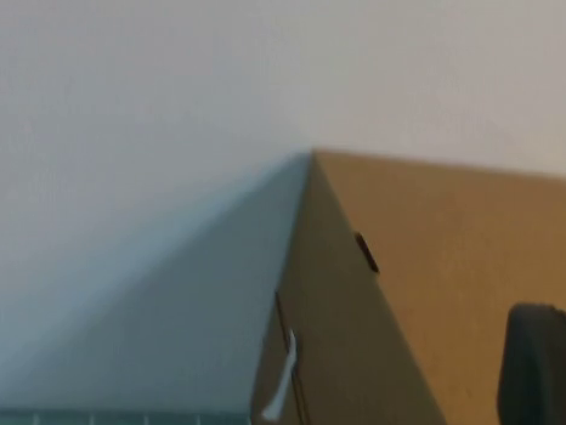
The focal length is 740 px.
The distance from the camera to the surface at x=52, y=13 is 49 centimetres.
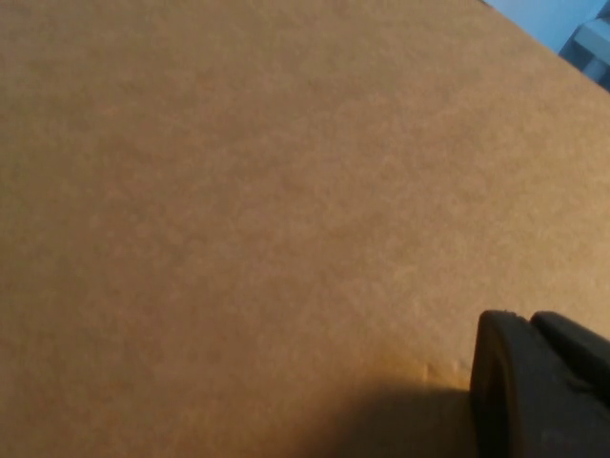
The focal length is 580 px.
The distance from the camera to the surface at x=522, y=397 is 8 centimetres.
